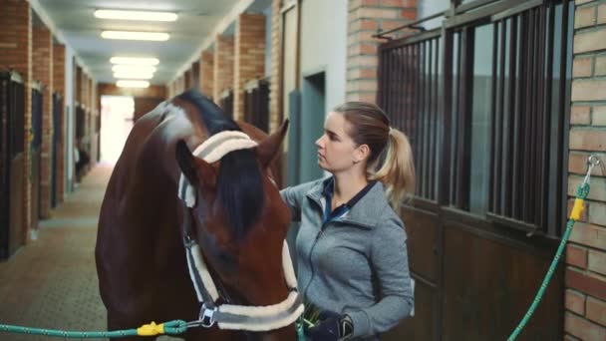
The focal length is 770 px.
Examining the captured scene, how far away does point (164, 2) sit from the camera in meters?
9.80

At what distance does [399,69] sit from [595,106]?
2.12 meters

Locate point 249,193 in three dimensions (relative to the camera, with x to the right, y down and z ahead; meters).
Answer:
(-0.12, 0.05, 1.66)

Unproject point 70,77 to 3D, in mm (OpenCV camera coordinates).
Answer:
(-4476, -1792, 14727)

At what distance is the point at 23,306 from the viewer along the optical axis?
5.48 meters

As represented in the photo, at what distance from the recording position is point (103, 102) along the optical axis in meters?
36.2

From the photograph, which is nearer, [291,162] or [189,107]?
[189,107]

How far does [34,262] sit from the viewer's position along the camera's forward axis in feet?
24.2

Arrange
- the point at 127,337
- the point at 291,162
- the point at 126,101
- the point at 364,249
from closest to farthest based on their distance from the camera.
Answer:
the point at 364,249
the point at 127,337
the point at 291,162
the point at 126,101

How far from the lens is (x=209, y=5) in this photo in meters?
10.2

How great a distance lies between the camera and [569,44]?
4.13 metres

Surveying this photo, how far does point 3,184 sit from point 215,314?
6175 millimetres

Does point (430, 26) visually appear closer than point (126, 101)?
Yes

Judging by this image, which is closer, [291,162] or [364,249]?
[364,249]

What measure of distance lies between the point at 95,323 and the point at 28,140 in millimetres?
3999

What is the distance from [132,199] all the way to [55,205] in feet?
35.2

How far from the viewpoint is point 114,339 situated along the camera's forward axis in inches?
107

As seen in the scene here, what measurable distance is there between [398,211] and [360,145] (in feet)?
0.77

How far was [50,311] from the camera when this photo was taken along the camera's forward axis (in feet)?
17.5

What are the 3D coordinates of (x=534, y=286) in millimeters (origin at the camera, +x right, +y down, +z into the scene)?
(870, 436, 2873)

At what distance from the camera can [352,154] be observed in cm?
219

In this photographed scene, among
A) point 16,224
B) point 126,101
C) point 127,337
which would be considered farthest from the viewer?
point 126,101

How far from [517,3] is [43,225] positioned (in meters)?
8.33
